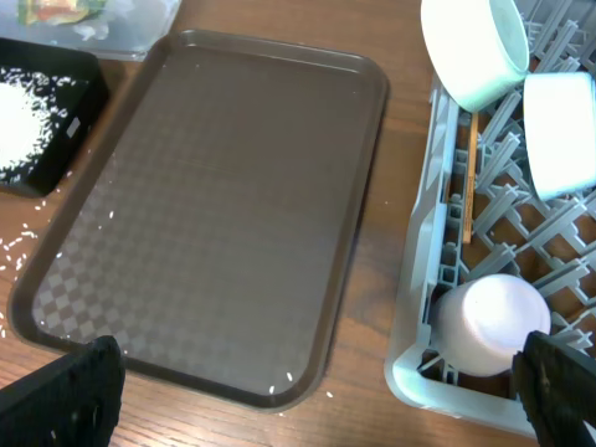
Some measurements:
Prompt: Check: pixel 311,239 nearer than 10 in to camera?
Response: No.

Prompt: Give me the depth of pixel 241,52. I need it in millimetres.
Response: About 515 mm.

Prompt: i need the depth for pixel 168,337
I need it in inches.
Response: About 14.5 in.

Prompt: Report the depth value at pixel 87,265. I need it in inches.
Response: About 15.9 in.

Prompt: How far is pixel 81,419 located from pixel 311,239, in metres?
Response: About 0.327 m.

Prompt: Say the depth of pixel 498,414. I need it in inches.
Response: About 11.7 in.

